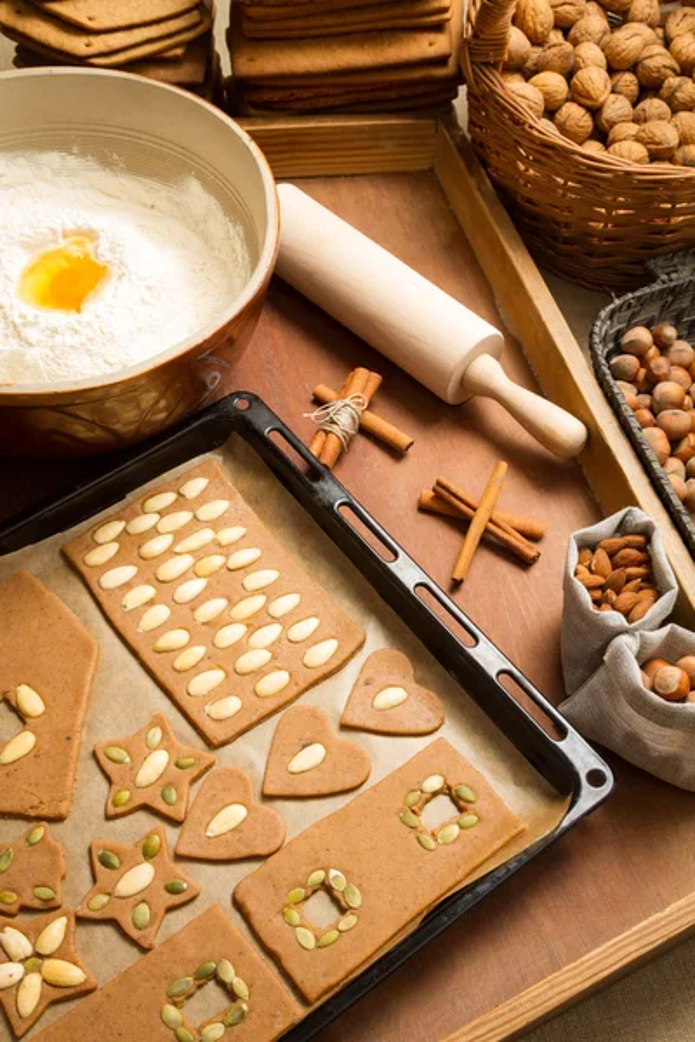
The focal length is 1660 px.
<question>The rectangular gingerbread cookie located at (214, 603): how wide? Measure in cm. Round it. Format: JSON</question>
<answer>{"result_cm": 11}</answer>
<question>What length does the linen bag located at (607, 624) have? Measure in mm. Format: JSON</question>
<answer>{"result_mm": 112}</answer>
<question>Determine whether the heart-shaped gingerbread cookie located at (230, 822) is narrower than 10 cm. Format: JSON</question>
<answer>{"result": true}</answer>
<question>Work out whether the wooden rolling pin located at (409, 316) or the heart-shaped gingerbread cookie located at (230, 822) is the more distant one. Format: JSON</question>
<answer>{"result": "wooden rolling pin"}</answer>
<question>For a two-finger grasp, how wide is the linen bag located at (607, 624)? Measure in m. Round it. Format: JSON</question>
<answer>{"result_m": 0.06}</answer>
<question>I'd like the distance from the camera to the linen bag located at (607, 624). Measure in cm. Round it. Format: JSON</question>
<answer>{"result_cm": 93}</answer>
